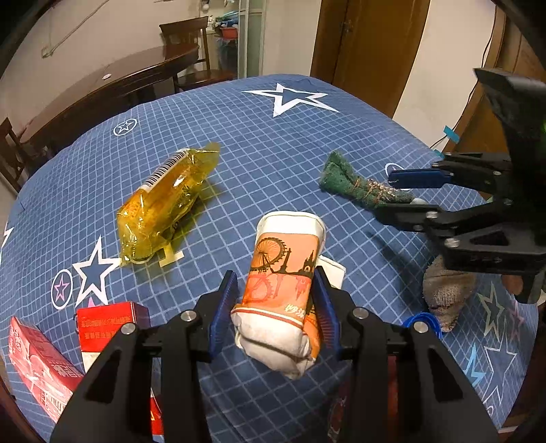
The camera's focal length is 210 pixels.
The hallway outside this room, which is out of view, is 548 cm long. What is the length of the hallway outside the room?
548 cm
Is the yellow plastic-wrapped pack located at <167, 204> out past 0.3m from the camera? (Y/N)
N.
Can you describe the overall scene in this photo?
Black robotic grippers are working over a table with a blue, star-patterned covering. Assorted packages and small items are scattered across it, and wooden furniture stands in the background.
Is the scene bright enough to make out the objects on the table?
Yes, the scene is lit well enough to make out the objects clearly.
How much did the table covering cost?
The photo can't tell us what the table covering cost.
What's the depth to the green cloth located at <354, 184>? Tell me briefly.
In this image, the depth of the green cloth located at <354, 184> is roughly 0.186m.
